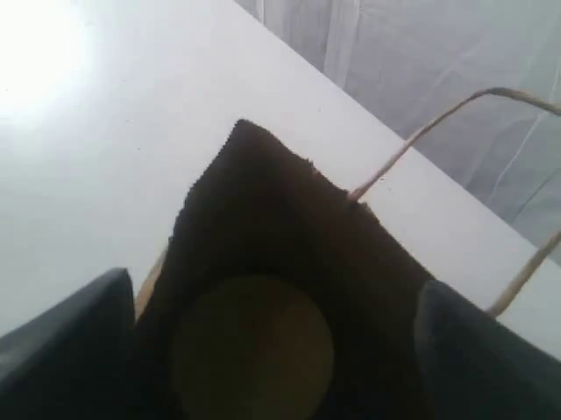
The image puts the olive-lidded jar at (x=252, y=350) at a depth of twenty-four centimetres.
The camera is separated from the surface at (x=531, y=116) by fifty-four centimetres.
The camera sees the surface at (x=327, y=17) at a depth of seventy-seven centimetres.
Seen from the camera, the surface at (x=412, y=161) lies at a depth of fifty-six centimetres.
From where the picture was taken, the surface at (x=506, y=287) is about forty-five centimetres away.
